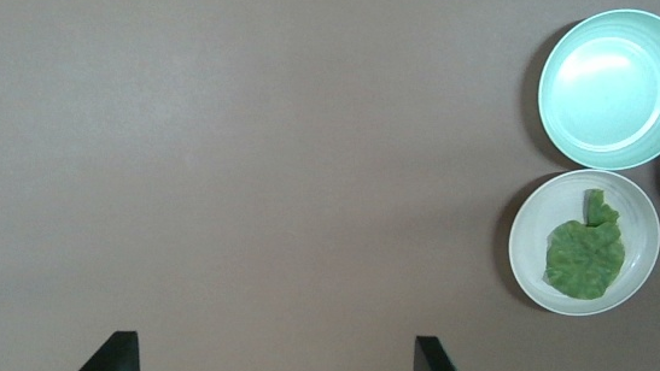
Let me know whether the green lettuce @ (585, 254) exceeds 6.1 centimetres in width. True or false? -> true
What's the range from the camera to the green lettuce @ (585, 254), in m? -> 0.622 metres
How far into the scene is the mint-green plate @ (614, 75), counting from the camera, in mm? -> 595 millimetres
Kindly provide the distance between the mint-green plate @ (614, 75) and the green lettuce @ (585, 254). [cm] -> 23.7 centimetres
